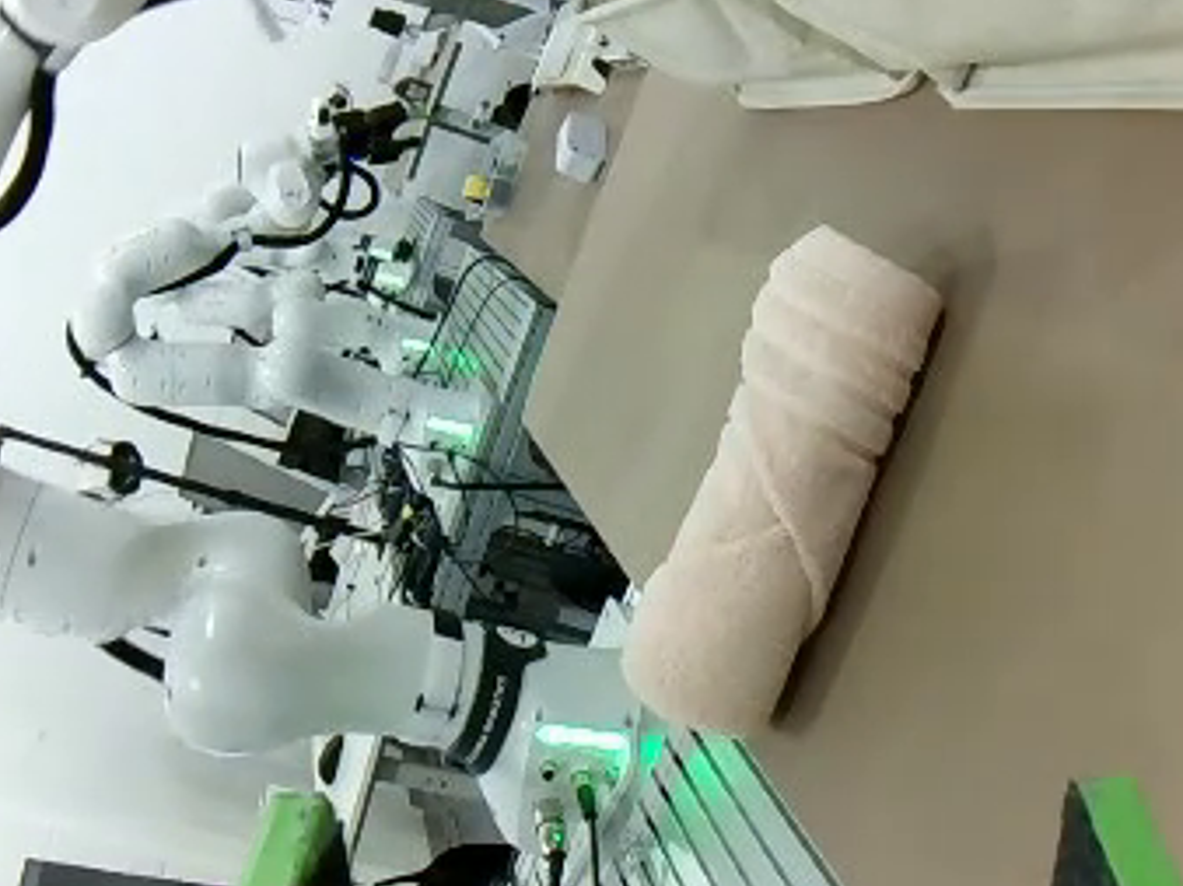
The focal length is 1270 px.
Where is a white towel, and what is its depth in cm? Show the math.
Pixel: (838, 320)
Endpoints: (684, 721), (870, 253)
Size in pixels = √((870 − 684)² + (721 − 253)²) = 504 px
True size ≈ 21.3 cm
Depth = focal length × true size / size in pixels = 1270 × 21.3 / 504 = 53.7 cm
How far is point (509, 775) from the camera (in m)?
1.041
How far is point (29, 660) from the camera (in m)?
4.295
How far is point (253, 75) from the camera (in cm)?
454.1
